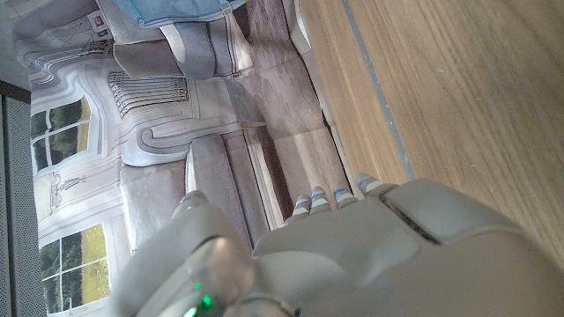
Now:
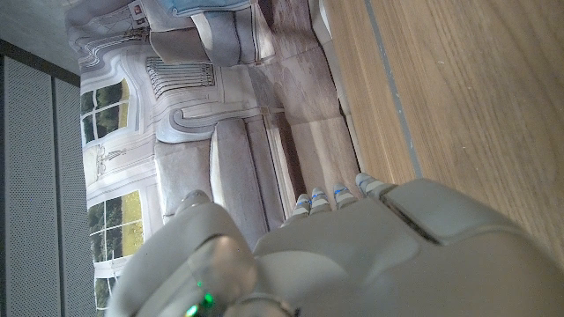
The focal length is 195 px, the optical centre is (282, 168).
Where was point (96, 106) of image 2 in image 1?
[50, 129]
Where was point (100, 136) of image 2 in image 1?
[54, 162]
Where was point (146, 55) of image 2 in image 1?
[109, 69]
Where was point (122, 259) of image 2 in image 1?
[81, 307]
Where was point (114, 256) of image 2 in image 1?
[71, 305]
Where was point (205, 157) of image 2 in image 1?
[180, 180]
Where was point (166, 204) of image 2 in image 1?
[135, 237]
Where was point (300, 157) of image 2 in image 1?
[285, 173]
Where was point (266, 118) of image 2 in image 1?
[247, 133]
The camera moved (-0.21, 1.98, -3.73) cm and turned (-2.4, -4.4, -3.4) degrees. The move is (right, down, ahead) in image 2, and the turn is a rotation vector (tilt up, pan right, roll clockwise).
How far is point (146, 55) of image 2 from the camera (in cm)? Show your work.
In image 1: (109, 69)
Lens distortion: small, but non-square pixels can throw off triangulation
Depth by eye ≈ 59.6 cm
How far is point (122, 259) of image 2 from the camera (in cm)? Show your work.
In image 1: (81, 307)
Lens distortion: small, but non-square pixels can throw off triangulation
Depth by eye ≈ 51.8 cm
